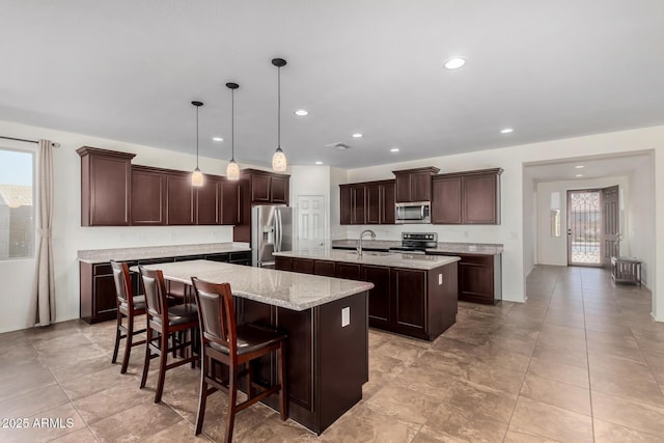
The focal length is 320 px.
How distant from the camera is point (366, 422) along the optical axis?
2238 mm

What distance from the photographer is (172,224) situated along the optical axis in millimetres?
5422

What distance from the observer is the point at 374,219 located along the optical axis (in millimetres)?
7094

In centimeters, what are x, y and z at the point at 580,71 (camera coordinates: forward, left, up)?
(271, -213, 129)

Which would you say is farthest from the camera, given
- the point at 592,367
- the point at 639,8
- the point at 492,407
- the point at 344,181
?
the point at 344,181

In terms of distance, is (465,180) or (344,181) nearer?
(465,180)

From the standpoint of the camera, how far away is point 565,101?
3.38 m

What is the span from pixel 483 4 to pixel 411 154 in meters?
4.29

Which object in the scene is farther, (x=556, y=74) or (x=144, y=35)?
(x=556, y=74)

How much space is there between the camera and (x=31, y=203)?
14.3 ft

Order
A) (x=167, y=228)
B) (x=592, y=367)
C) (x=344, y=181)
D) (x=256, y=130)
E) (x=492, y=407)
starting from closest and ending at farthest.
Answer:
(x=492, y=407), (x=592, y=367), (x=256, y=130), (x=167, y=228), (x=344, y=181)

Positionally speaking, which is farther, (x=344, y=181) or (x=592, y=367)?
(x=344, y=181)

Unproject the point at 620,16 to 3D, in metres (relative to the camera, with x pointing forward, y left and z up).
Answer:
(2.00, -1.82, 1.30)

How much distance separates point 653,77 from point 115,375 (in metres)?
5.58

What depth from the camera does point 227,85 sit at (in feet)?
9.72

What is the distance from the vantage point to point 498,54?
8.02 ft

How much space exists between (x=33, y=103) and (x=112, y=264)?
207 cm

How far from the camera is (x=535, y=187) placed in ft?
31.8

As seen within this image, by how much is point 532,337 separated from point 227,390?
11.7 ft

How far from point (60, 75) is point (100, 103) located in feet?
2.17

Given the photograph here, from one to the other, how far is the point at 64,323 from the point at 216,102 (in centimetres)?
382

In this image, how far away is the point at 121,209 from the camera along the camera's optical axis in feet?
15.6

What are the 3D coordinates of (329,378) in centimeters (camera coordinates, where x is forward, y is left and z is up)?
(222, 2, -110)
